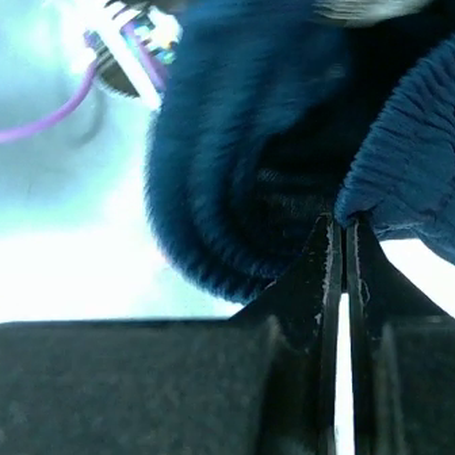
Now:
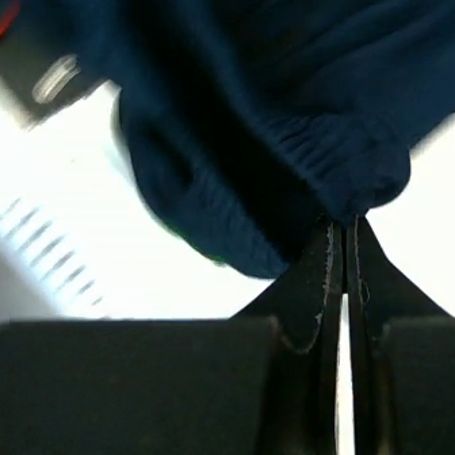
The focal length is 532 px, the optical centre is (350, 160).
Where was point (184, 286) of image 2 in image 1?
hidden
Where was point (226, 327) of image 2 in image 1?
on the gripper
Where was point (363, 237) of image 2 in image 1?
on the gripper
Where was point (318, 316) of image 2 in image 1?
on the gripper
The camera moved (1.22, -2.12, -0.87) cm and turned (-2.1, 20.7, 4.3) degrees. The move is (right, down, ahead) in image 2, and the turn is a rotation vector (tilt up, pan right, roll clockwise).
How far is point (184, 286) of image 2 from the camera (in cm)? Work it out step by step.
Same point in image 1: hidden, so can't triangulate
Estimated depth ~ 34.2 cm
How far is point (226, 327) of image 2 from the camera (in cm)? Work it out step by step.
Same point in image 1: it moves with the camera, so can't triangulate
Estimated depth ~ 3.5 cm
